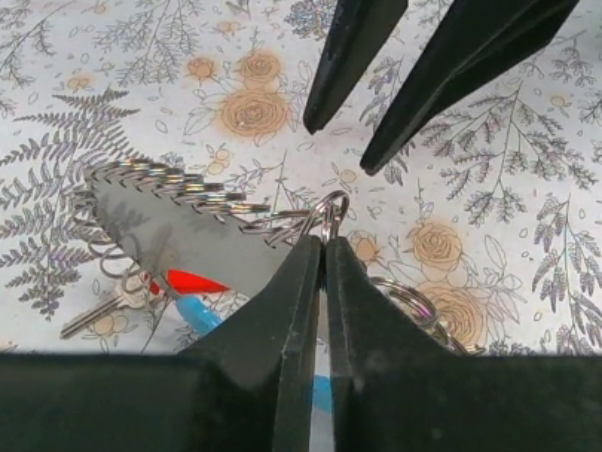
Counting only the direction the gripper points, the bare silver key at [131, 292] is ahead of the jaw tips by 5.8 cm.
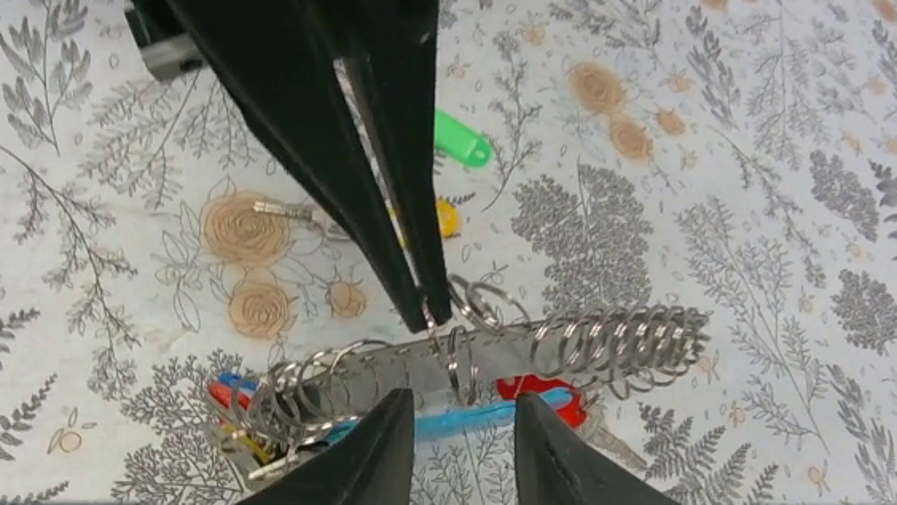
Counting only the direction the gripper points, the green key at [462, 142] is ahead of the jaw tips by 21.7 cm.
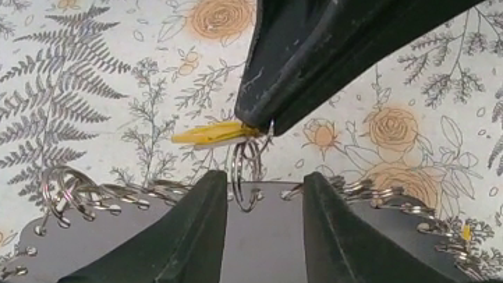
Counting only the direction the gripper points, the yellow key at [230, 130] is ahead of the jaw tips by 1.8 cm.
